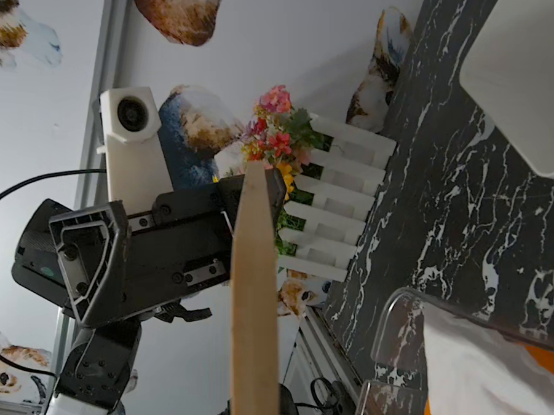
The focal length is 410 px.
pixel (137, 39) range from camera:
64 cm
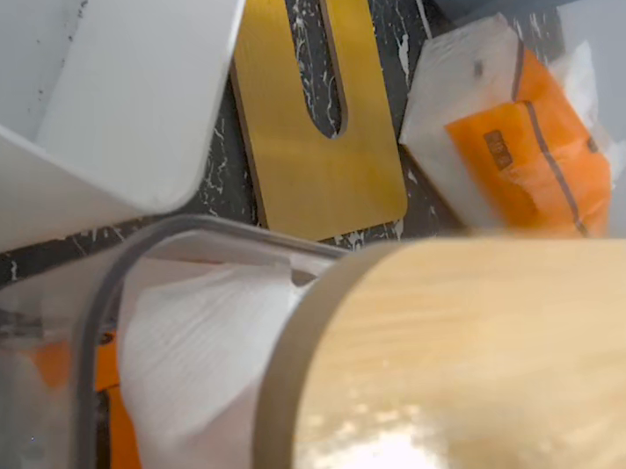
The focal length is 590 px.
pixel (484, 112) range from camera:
34 cm
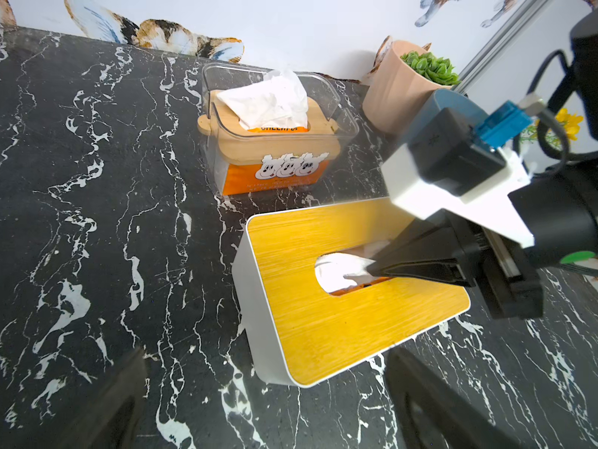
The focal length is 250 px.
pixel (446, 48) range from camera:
70 cm
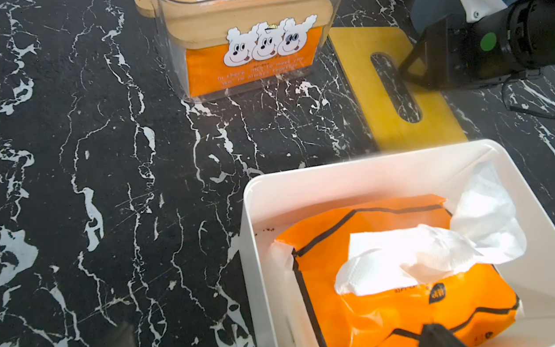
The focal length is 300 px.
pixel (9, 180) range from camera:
24 cm
